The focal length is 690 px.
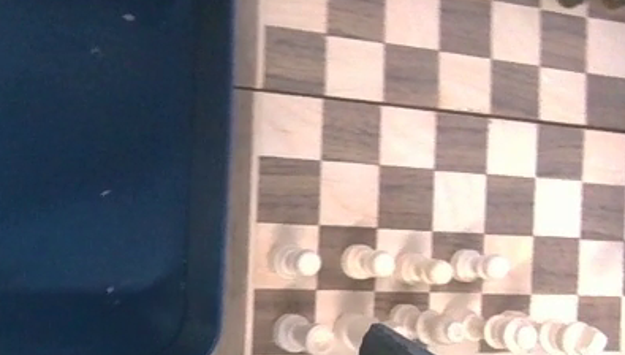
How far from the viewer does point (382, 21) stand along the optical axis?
1.130 feet

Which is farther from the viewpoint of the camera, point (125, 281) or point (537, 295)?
point (537, 295)

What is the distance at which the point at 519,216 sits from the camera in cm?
37.2

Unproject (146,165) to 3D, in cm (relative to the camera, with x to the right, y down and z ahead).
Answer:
(-7.6, -0.6, 30.8)

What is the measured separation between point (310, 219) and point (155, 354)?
0.306 feet

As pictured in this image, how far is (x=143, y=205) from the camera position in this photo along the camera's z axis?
306 millimetres

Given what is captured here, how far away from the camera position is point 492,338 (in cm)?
32.0

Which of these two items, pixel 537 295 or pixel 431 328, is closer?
pixel 431 328

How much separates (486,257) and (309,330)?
0.329 feet

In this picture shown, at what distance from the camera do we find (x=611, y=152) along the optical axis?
40.3 cm

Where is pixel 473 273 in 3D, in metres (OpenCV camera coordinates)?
(0.075, 0.046, 0.341)

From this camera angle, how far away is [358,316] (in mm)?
319

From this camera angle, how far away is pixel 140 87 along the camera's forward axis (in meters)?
0.310

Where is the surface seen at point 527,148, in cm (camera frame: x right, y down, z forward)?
(10.7, -1.3, 37.8)

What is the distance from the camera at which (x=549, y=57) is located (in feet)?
1.276

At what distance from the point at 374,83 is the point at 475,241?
0.310 feet

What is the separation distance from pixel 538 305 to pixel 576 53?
0.134 metres

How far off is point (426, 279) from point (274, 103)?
105mm

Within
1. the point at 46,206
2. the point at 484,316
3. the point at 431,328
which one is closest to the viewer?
the point at 46,206

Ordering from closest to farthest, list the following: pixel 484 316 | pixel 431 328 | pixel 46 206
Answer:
1. pixel 46 206
2. pixel 431 328
3. pixel 484 316

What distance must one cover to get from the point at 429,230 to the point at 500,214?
4.3 centimetres

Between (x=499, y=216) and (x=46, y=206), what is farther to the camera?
(x=499, y=216)

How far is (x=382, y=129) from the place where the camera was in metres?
0.339
